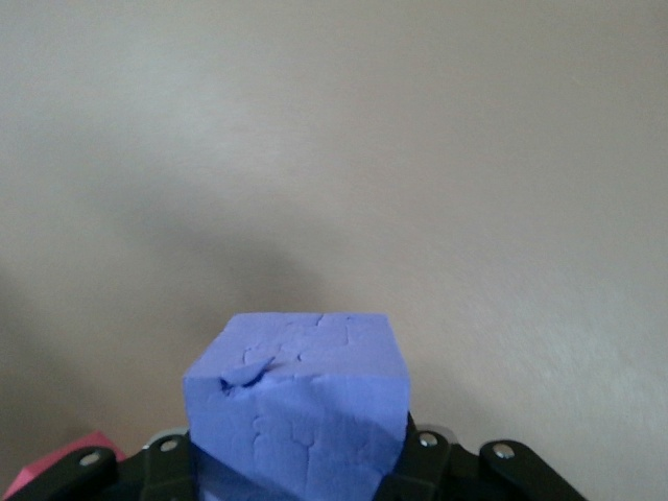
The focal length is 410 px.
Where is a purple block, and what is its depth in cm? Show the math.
Pixel: (297, 396)
Edges: (186, 407), (408, 407)
Apparent span = 408 − 186 = 222 px
Real span ≈ 6.0 cm
Depth = focal length × real span ÷ apparent span = 410 × 6.0 ÷ 222 = 11.1 cm
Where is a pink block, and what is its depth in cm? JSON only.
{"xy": [96, 438], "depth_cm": 28.3}
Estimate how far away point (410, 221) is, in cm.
27.2
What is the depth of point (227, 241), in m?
0.29
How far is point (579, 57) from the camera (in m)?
0.27
